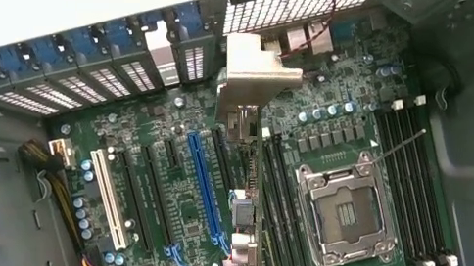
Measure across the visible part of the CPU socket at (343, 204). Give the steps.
Real span ≈ 8.2 cm
Edges: (336, 170), (356, 260)
Span in pixels = sqrt((356 - 336)^2 + (260 - 170)^2) = 92 px
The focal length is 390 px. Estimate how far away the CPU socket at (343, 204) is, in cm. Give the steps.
Depth = focal length * real span / span in pixels = 390 * 8.2 / 92 = 34.8 cm
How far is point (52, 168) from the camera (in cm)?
27.7
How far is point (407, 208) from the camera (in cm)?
34.1
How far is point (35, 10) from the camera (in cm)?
18.1
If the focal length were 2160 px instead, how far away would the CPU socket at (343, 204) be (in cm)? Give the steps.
Depth = focal length * real span / span in pixels = 2160 * 8.2 / 92 = 192.5 cm
